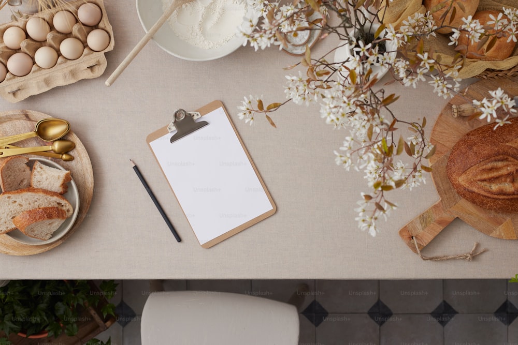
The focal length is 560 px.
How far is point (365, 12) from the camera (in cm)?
99.0
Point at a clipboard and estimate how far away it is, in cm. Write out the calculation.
Location: (211, 174)
Edge pixels: (178, 109), (241, 230)
Apparent span = sqrt((241 - 178)^2 + (230 - 109)^2) = 136 px
Actual span: about 25.5 cm
Depth = focal length * actual span / apparent span = 560 * 25.5 / 136 = 105.0 cm
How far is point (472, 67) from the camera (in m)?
0.933
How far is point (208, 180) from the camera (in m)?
1.046
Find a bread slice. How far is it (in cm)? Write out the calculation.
Location: (40, 222)
Edge pixels: (15, 226), (66, 217)
Apparent span = sqrt((66 - 15)^2 + (226 - 217)^2) = 52 px
Actual span: about 9.2 cm
Depth = focal length * actual span / apparent span = 560 * 9.2 / 52 = 99.1 cm
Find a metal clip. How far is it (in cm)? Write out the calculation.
Location: (185, 123)
Edge pixels: (169, 131), (201, 116)
Apparent span = sqrt((201 - 169)^2 + (131 - 116)^2) = 35 px
Actual span: about 6.6 cm
Depth = focal length * actual span / apparent span = 560 * 6.6 / 35 = 105.6 cm
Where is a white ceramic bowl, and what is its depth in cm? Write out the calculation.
Location: (66, 224)
Edge pixels: (37, 244), (72, 178)
Apparent span = sqrt((72 - 37)^2 + (244 - 178)^2) = 75 px
Actual span: about 13.7 cm
Depth = focal length * actual span / apparent span = 560 * 13.7 / 75 = 102.3 cm
